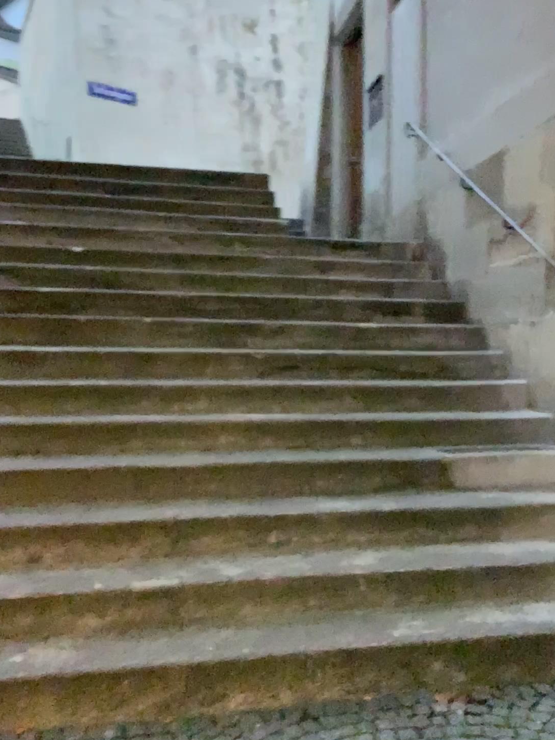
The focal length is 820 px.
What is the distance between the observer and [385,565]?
9.91 ft

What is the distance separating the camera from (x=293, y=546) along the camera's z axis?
3.13 metres

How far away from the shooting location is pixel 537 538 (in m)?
3.32

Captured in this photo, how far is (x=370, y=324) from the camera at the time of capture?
16.0 feet

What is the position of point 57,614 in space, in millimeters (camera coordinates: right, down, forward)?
(-731, 815, 2716)

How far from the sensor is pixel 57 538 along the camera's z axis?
302cm

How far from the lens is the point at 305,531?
3.23 metres

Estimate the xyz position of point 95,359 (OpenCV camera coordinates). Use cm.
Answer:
(-93, -5, 421)

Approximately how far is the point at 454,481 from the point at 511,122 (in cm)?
226

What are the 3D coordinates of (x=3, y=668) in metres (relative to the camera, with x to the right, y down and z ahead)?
(-0.83, 0.91, 2.49)

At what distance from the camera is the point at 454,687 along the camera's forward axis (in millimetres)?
2643

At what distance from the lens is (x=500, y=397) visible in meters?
4.34

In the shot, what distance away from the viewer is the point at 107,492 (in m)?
3.27

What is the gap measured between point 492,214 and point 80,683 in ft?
11.7

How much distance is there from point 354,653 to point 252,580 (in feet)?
1.49

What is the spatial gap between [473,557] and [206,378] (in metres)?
1.68

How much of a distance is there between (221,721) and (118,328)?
2.54 metres

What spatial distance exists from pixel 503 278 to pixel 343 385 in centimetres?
119
